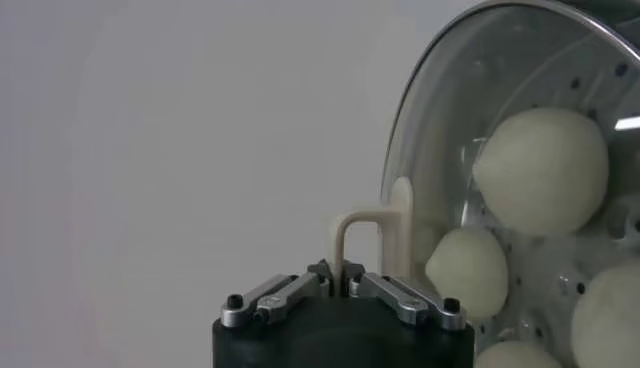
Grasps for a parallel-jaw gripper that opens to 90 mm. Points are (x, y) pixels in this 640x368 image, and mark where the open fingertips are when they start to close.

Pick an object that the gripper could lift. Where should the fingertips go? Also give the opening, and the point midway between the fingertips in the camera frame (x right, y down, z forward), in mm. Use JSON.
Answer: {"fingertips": [[516, 239], [571, 99]], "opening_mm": 89, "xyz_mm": [128, -5, 191]}

